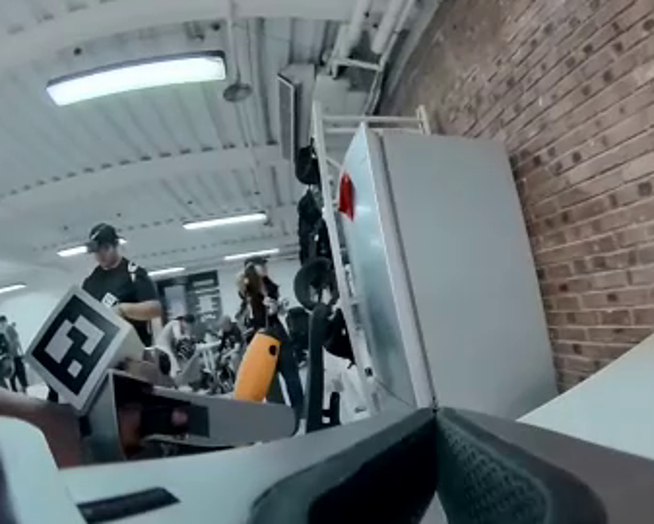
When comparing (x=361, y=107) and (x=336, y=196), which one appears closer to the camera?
(x=336, y=196)

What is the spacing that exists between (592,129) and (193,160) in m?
3.661

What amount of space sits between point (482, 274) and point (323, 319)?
1.647 ft

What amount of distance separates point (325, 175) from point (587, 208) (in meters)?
1.100

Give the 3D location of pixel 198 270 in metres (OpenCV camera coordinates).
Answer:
(-2.031, 0.134, 4.828)

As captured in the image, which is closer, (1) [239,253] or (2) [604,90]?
(2) [604,90]

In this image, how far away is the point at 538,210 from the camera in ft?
2.843

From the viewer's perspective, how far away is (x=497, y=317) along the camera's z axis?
801mm

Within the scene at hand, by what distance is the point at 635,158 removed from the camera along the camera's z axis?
18.21 inches

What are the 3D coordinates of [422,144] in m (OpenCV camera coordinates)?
(0.283, -0.379, 0.863)

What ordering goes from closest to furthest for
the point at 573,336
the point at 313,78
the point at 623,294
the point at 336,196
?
the point at 623,294 < the point at 573,336 < the point at 336,196 < the point at 313,78

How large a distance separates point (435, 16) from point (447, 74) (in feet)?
1.392

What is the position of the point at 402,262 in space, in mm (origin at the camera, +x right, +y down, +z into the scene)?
(205, 3, 795)

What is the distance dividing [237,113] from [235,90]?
0.873 m

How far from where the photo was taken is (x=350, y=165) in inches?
39.82

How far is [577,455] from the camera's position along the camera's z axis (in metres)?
0.047

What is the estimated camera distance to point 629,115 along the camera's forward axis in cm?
45.3

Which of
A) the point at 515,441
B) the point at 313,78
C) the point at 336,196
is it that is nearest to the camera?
the point at 515,441

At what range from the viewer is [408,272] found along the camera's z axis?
79.3cm

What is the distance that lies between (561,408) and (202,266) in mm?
4861

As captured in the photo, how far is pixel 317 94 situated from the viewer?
2.106m

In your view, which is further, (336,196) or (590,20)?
(336,196)

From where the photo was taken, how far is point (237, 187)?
13.415 feet
